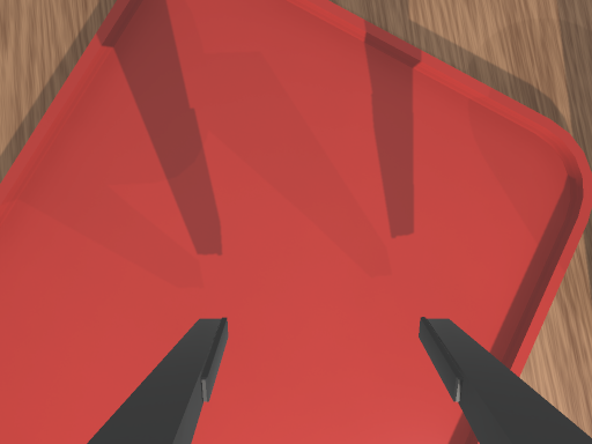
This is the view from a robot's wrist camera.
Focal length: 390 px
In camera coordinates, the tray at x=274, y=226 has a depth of 16.3 cm.
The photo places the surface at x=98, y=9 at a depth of 17.1 cm.
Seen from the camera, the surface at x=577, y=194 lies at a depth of 16.7 cm.
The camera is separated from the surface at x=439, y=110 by 17.2 cm.
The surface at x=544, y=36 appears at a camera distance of 18.1 cm.
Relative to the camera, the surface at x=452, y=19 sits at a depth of 18.0 cm.
